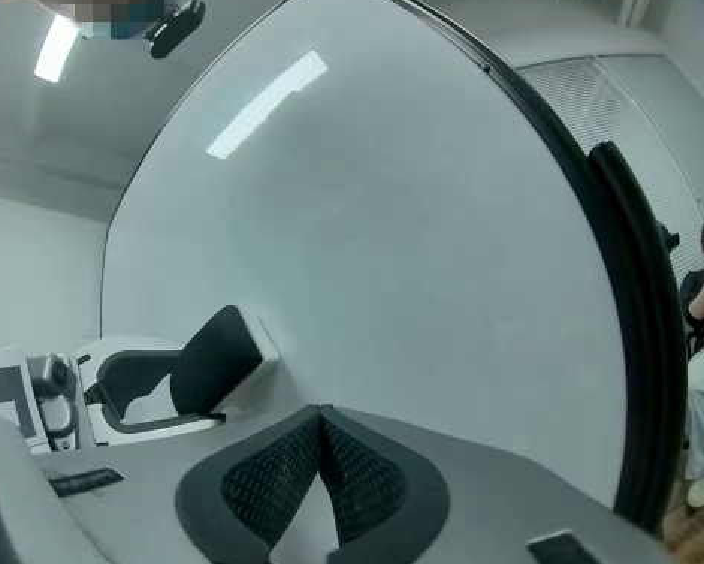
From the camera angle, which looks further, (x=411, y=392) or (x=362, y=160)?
(x=362, y=160)

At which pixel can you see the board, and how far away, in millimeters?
(411, 255), 128 millimeters

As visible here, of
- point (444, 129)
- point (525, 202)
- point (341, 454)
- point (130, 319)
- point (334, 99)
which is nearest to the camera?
point (341, 454)

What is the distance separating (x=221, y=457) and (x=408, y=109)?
0.213m

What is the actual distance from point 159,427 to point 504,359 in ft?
0.721

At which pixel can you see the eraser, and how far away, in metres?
(217,353), 0.138 metres

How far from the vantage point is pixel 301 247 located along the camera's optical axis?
159 millimetres

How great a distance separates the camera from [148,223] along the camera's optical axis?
12.74 inches

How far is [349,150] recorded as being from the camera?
0.502 feet

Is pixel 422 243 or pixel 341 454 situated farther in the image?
pixel 422 243

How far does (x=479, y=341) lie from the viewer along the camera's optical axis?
4.25 inches

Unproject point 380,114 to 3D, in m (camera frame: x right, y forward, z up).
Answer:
(0.024, 0.146, 0.123)

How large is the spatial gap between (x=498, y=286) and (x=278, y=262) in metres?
0.145

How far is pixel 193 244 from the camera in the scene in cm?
22.7

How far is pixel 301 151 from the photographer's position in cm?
17.2

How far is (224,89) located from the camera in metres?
0.267

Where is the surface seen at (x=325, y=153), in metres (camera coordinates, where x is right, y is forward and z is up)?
(-0.019, 0.162, 0.100)

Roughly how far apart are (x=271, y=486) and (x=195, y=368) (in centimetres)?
12.1

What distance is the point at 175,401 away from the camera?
0.139 meters
